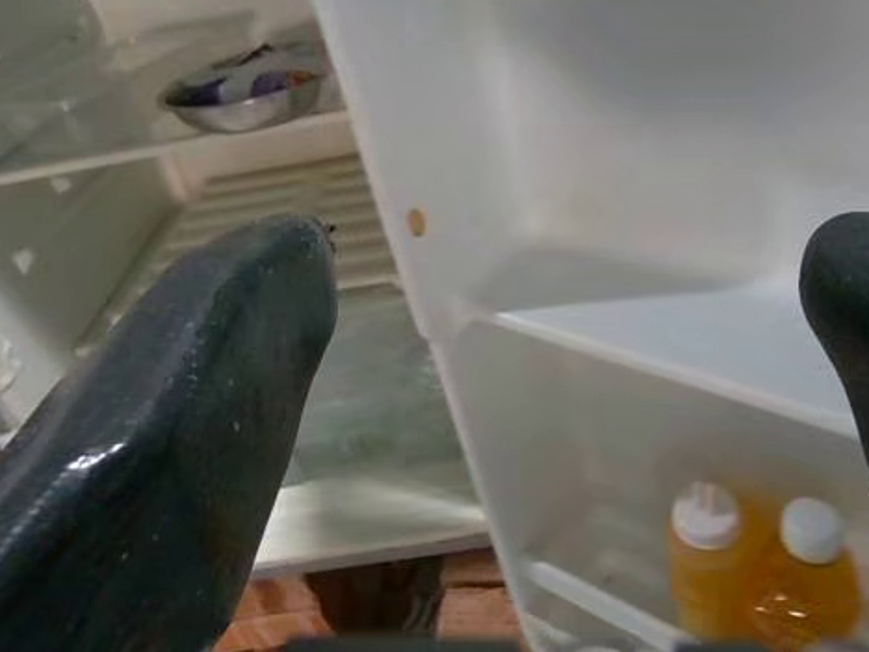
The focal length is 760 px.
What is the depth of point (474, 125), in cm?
38.2
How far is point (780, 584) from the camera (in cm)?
43.3
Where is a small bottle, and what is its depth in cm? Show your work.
Location: (803, 595)
Edges: (745, 590), (853, 563)
Size in pixels = √((853 - 745)² + (590 - 563)²) = 111 px
Physical size ≈ 6.5 cm
Distance = focal length · physical size / size in pixels = 760 · 6.5 / 111 = 44.5 cm
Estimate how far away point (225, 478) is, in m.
0.069
